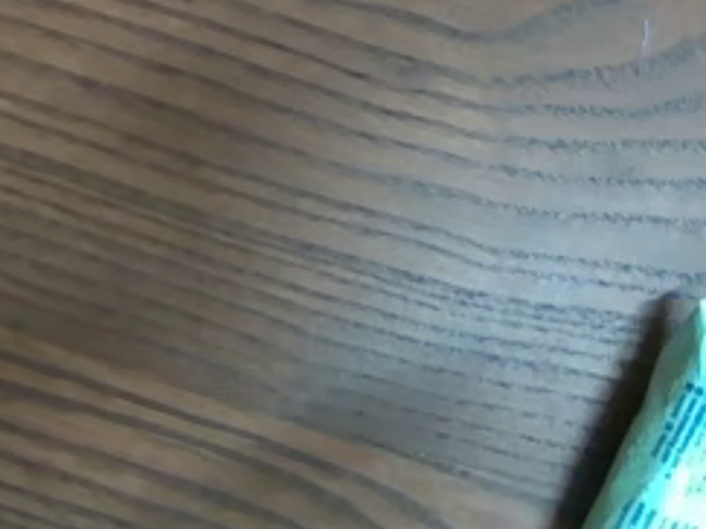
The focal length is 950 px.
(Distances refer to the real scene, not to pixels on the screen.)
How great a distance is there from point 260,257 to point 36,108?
62 millimetres

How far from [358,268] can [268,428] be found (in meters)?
0.041

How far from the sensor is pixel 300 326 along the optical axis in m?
0.215

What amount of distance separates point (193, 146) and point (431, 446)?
0.285 feet

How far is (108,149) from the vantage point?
21.4 centimetres

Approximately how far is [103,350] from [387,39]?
3.81 inches

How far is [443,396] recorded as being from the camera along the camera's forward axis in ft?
0.707

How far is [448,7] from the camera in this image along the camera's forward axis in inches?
8.62

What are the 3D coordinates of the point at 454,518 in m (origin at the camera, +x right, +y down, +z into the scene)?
(0.022, 0.057, 0.214)

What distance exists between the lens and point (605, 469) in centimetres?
21.6

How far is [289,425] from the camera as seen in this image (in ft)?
0.701

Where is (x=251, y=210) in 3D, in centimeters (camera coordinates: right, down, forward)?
(-2.4, -1.2, 21.5)

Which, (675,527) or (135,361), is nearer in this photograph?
(675,527)

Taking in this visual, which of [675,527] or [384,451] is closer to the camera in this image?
[675,527]

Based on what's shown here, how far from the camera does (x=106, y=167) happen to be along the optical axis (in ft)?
0.702

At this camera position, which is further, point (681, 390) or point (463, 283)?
point (463, 283)

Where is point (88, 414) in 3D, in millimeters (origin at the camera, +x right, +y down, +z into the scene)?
(-60, 34, 212)

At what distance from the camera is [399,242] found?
0.216 m

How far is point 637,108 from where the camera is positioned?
0.722 feet

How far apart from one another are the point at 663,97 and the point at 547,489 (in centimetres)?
9.3

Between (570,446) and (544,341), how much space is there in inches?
0.95
